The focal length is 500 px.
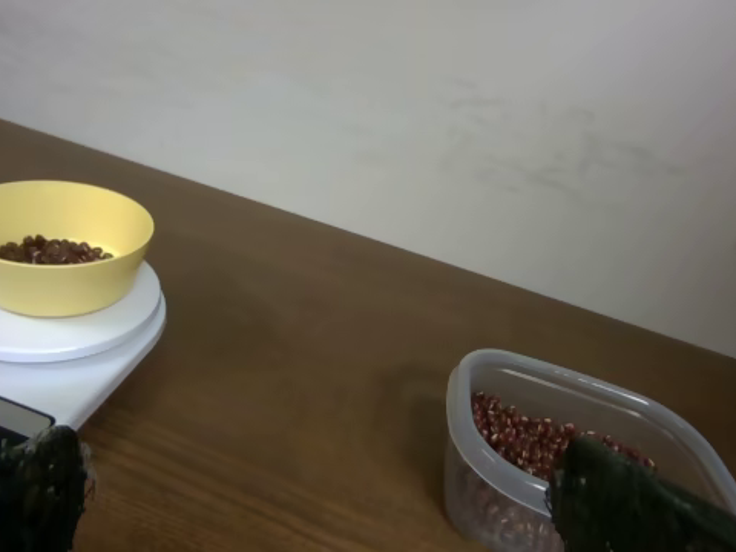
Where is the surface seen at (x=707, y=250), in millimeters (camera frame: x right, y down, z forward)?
(377, -28, 586)

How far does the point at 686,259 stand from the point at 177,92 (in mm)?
631

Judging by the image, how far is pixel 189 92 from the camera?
0.592 metres

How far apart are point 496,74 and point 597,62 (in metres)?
0.098

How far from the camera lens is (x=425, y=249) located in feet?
2.077

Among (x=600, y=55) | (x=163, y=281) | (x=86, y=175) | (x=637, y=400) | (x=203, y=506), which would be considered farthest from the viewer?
(x=86, y=175)

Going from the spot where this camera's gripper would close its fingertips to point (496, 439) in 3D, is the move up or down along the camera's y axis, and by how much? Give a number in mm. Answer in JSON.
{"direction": "down", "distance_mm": 66}

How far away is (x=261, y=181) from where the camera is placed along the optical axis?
2.056 feet

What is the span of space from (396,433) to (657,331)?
0.437m

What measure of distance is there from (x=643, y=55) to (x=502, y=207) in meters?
0.199

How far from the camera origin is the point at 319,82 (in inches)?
22.33

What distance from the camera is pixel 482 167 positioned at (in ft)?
1.909

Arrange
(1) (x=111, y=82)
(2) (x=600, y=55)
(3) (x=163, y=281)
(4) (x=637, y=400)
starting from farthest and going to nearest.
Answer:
(1) (x=111, y=82), (2) (x=600, y=55), (3) (x=163, y=281), (4) (x=637, y=400)

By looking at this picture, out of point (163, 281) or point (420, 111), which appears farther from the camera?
point (420, 111)

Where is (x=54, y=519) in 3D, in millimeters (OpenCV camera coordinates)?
(-54, 42, 81)

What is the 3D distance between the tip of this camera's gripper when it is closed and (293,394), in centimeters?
27.0

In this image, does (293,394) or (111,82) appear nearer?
(293,394)

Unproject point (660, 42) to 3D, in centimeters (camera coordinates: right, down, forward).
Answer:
(28.4, -22.9, 50.8)

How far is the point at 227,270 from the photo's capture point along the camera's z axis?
1.557ft

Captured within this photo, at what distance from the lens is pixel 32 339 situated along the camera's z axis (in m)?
0.278

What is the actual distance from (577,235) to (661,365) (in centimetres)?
16.6

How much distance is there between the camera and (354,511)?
0.945ft

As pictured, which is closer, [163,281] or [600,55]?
[163,281]

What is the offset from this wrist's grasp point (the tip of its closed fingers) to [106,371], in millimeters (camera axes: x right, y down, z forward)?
(-152, 24, 197)

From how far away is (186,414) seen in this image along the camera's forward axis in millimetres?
310

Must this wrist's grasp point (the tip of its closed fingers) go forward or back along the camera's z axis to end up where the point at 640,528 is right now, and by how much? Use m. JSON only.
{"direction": "back", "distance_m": 0.019}

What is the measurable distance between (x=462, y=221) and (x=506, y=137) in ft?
0.354
